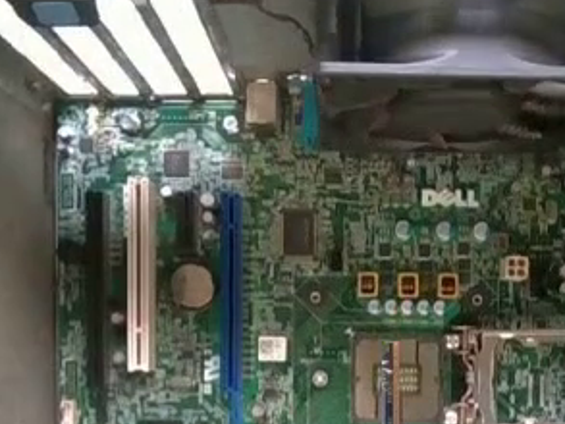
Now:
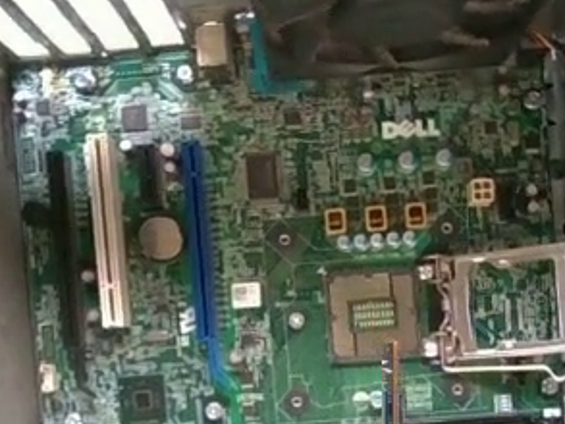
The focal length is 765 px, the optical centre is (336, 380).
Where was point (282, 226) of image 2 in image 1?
[314, 284]
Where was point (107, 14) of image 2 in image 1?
[161, 66]
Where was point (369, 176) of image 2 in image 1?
[404, 242]
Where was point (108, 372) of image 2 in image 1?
[128, 413]
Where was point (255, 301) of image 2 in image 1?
[280, 356]
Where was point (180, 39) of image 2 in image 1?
[229, 90]
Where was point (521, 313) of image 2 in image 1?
[543, 390]
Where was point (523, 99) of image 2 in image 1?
[564, 179]
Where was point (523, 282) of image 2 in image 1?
[547, 359]
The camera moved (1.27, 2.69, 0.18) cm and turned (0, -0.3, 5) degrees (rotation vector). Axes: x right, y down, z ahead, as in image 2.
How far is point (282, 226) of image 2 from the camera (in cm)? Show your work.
Match in image 1: (314, 284)
Lens distortion: small
Corrected for the turn = (314, 284) rotated by (0, 0.3, -5) degrees = (310, 286)
Parallax in y = 286 - 226 = 60 px
Pixels from centre = 286 - 380 = -94 px
Depth = (focal length * move down - pixels from centre * move ahead) / parallax = (765 * 2.69 - (-94) * 0.18) / 60 = (2057.85 - (-16.92)) / 60 = 2074.77 / 60 = 34.6 cm
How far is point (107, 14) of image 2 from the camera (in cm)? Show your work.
Match in image 1: (161, 66)
Lens distortion: small
Corrected for the turn = (161, 66) rotated by (0, 0.3, -5) degrees = (139, 83)
Parallax in y = 83 - 14 = 69 px
Pixels from centre = 83 - 380 = -297 px
Depth = (focal length * move down - pixels from centre * move ahead) / parallax = (765 * 2.69 - (-297) * 0.18) / 69 = (2057.85 - (-53.46)) / 69 = 2111.31 / 69 = 30.6 cm
